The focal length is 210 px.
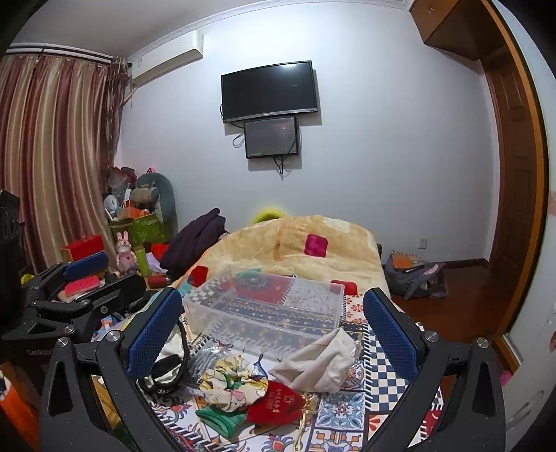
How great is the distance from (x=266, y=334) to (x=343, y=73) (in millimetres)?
1761

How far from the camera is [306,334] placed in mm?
268

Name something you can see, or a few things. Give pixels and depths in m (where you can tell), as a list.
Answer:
- crumpled cream cloth pouch [321,362]: 0.221 m
- patterned patchwork bedcover [347,413]
- floral yellow-and-white fabric scrunchie [231,383]: 0.215 m
- green knitted band [216,418]

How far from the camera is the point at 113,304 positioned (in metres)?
0.105

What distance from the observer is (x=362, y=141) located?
4.565 ft

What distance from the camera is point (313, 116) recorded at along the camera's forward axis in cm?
142.0

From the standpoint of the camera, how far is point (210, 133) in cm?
162.8

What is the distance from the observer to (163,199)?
173.4cm

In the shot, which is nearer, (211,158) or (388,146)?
(388,146)

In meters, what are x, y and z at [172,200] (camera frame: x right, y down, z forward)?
(-0.904, -0.272, 1.801)

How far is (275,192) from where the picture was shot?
165.9cm

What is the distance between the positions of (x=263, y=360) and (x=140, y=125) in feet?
7.777

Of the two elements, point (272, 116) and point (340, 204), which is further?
point (340, 204)

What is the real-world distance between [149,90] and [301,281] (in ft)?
7.793

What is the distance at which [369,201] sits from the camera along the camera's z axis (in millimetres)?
1510

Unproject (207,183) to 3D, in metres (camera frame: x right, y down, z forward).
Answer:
(-0.547, -0.408, 1.760)

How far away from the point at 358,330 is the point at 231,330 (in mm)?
237

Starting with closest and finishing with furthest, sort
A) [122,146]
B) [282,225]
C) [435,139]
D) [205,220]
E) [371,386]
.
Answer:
[371,386] → [282,225] → [205,220] → [435,139] → [122,146]
